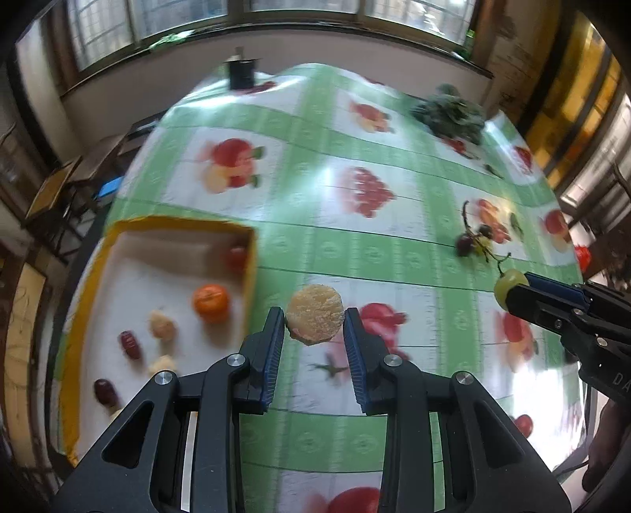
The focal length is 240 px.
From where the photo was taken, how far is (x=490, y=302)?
0.785 feet

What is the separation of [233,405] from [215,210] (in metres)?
0.25

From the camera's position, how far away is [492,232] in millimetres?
295

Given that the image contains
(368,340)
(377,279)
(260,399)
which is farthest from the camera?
(377,279)

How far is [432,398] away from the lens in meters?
0.06

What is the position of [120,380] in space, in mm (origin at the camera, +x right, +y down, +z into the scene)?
(-196, 125, 165)

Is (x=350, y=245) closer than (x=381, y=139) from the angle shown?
Yes

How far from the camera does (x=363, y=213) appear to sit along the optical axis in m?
0.29

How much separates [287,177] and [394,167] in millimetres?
165

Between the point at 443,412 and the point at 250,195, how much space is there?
0.29m

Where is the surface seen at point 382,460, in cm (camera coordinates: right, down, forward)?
(6.3, 18.4, 15.6)

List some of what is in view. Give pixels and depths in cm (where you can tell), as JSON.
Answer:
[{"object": "round pale-yellow sugared fruit slice", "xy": [314, 318], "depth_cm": 11.4}, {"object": "yellow-rimmed white tray", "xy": [94, 274]}, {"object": "red fruit", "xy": [238, 257], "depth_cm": 22.0}]

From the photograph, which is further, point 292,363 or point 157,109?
point 157,109

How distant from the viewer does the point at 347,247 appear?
0.26 m

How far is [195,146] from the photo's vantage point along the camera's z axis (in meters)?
0.28

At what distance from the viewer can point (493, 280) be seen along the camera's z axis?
0.836ft

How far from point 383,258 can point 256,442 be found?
226 millimetres

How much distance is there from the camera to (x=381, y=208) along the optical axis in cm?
29.4
